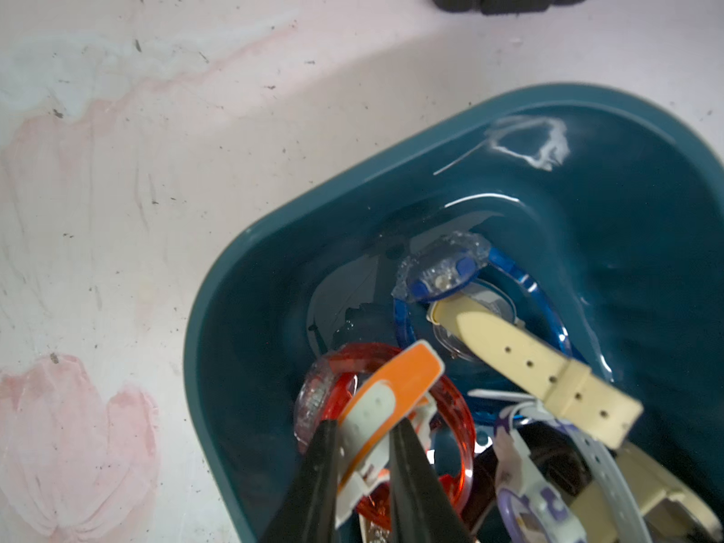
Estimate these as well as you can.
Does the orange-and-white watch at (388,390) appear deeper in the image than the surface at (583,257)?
No.
